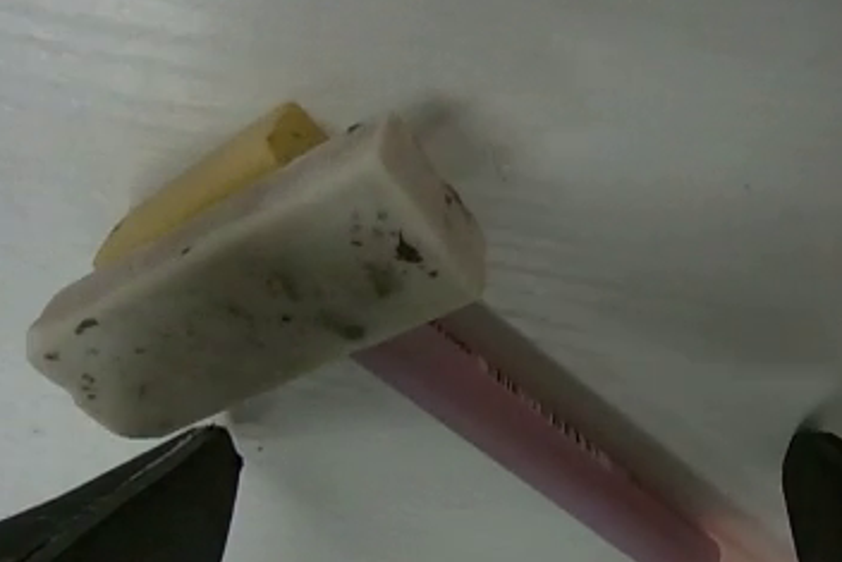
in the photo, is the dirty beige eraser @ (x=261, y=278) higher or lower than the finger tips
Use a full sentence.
The dirty beige eraser @ (x=261, y=278) is higher in the photo.
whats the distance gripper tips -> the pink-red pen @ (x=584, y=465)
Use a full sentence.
Measured from the fingertips, the pink-red pen @ (x=584, y=465) is 1.4 cm away.
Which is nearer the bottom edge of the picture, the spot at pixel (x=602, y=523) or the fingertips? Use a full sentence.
The spot at pixel (x=602, y=523) is nearer the bottom of the picture than the fingertips.
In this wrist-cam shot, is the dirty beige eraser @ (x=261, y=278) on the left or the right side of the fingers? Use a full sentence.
Compared with the jaws, the dirty beige eraser @ (x=261, y=278) is off to the left.
